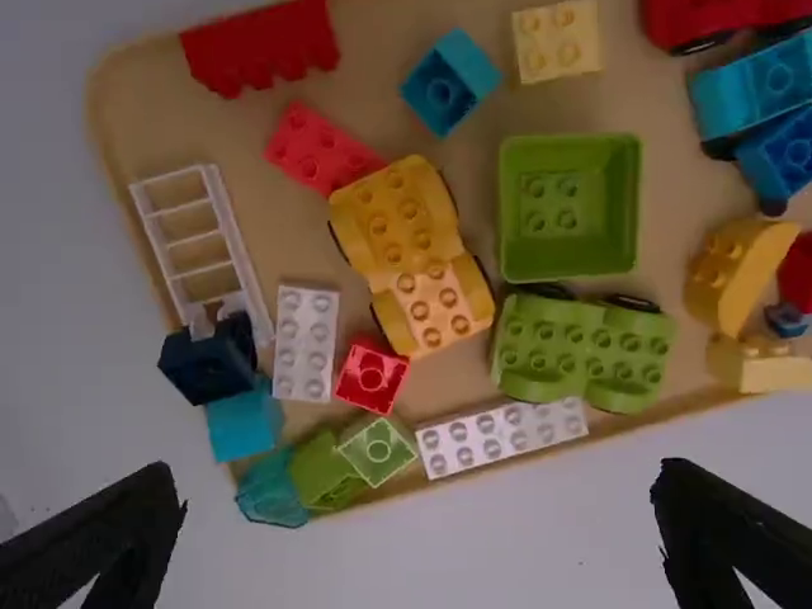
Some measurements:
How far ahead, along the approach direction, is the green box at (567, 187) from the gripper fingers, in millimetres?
175

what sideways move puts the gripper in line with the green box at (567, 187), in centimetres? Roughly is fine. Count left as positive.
-7

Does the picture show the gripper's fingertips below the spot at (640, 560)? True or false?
false

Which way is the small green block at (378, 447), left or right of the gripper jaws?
left

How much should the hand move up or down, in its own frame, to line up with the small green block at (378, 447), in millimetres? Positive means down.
113

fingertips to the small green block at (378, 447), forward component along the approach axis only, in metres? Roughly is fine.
0.14

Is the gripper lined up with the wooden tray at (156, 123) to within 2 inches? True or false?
false

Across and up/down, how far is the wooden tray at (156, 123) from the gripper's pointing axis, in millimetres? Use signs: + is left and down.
[130, -48]

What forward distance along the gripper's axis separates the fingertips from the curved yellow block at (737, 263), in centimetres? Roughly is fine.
16

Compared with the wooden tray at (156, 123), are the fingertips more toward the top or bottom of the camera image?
bottom

